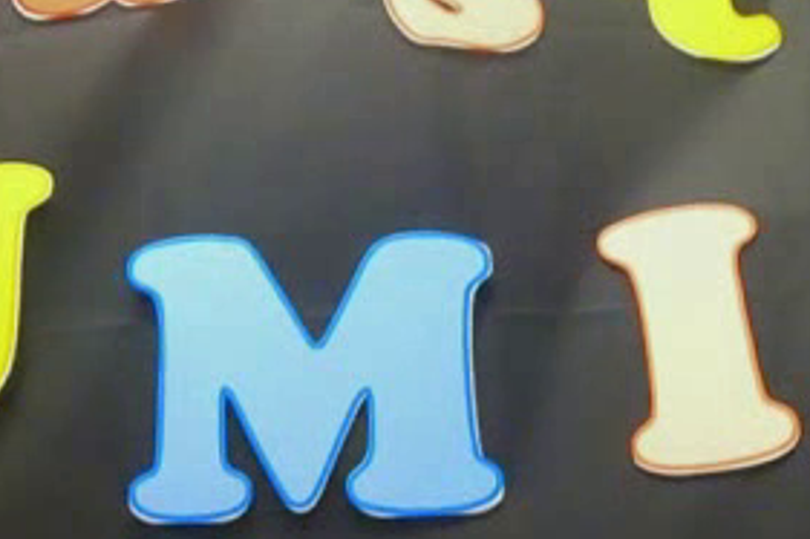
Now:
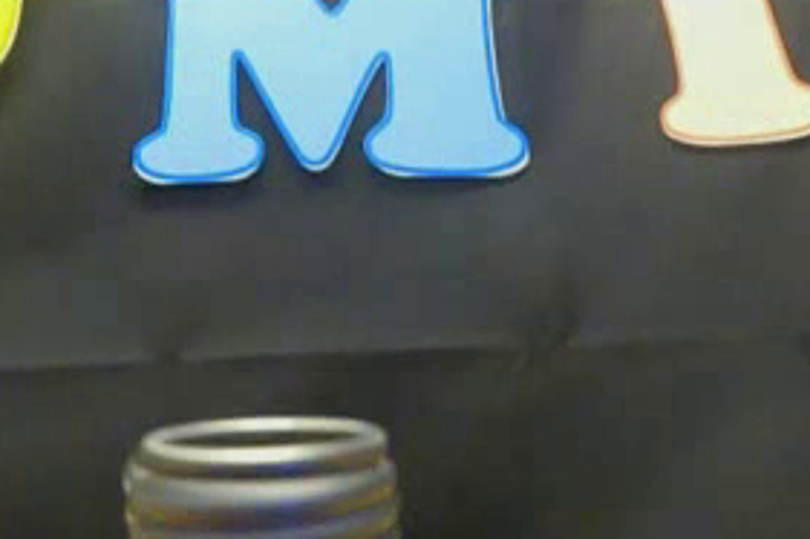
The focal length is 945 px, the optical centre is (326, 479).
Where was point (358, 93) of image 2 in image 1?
[341, 432]
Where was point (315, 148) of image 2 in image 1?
[300, 490]
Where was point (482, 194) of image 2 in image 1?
[458, 530]
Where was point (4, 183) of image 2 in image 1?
[7, 507]
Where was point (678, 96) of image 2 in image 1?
[650, 420]
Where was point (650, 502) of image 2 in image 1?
out of view
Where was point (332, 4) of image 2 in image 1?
[317, 334]
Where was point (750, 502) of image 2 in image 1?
out of view
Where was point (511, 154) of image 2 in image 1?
[486, 490]
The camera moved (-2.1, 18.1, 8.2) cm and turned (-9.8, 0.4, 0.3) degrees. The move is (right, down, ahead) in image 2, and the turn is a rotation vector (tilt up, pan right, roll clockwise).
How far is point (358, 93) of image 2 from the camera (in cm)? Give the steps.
Same point in image 1: (341, 432)
Lens distortion: too large to triangulate
Depth ≈ 72.4 cm
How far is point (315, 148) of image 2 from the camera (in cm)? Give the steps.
Same point in image 1: (300, 490)
Lens distortion: too large to triangulate
Depth ≈ 72.9 cm
